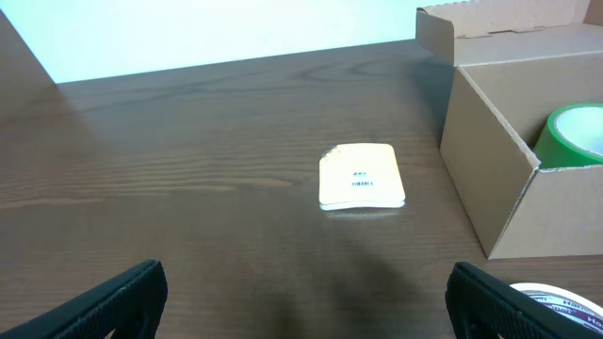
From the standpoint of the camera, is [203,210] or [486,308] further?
[203,210]

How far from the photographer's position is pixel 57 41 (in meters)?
0.567

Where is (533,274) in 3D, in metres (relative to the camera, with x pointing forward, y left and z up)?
(0.226, -0.171, -0.078)

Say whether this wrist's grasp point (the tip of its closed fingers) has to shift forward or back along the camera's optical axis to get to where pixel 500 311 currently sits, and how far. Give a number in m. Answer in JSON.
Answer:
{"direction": "back", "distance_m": 0.025}

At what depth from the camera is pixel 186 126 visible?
439 millimetres

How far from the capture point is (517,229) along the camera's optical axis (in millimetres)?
209

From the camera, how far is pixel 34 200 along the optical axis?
0.362m

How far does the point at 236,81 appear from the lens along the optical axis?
52.6 cm

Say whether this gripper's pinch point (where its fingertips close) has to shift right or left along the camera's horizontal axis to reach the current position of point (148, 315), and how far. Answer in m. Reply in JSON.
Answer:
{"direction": "left", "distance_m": 0.043}

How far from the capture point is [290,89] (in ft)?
1.573

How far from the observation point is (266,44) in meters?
0.574

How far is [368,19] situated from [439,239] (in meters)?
0.436

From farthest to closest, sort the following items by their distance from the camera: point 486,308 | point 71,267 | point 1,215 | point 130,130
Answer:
point 130,130 > point 1,215 > point 71,267 > point 486,308

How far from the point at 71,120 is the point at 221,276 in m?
0.437

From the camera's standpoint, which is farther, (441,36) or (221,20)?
(221,20)

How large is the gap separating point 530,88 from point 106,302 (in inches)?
13.72

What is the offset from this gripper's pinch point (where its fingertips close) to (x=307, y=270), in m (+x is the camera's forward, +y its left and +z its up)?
(0.156, -0.004, -0.049)

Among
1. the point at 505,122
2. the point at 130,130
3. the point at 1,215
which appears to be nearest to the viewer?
the point at 505,122

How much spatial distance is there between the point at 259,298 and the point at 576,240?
236 mm

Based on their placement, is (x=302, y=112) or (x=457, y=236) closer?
(x=457, y=236)

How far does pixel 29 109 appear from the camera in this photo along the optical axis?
553mm

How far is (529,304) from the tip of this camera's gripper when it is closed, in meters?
0.058

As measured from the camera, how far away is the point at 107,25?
0.548 m

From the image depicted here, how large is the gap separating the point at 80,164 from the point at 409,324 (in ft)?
1.427

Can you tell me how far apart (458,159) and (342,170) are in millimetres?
108

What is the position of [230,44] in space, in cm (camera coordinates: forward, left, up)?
(57.2, 13.9, 23.5)

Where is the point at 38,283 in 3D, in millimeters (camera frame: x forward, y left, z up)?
(275, 242, -104)
